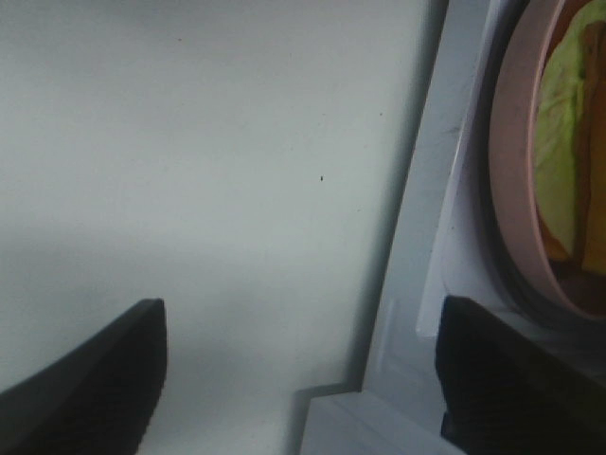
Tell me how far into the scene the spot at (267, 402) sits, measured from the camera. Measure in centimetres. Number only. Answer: 25.3
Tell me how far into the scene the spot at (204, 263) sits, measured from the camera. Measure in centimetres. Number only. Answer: 22.3
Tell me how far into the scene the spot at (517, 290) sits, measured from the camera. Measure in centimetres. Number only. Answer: 26.9
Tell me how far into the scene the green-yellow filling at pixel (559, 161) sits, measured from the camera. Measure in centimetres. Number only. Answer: 24.1
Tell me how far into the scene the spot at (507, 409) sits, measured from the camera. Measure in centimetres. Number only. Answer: 8.7
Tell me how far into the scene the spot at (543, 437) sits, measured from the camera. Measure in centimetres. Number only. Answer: 7.6
